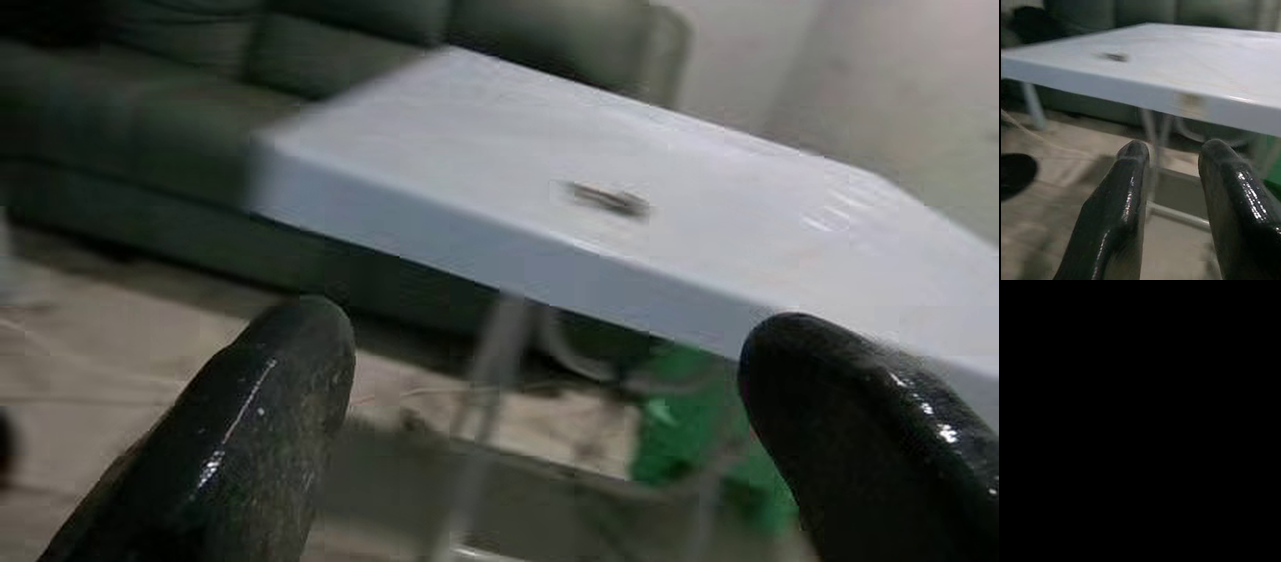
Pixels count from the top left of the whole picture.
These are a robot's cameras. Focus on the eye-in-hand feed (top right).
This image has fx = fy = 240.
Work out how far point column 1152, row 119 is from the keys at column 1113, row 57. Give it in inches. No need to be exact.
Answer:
13
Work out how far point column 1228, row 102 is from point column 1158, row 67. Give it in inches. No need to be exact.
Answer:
6
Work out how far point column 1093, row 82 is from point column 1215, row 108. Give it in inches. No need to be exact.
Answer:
7
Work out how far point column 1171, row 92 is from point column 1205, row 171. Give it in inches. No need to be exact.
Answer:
9
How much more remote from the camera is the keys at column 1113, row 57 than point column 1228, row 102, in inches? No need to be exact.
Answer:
7
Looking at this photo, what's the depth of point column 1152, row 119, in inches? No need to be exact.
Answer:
30
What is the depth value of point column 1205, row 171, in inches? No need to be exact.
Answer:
3
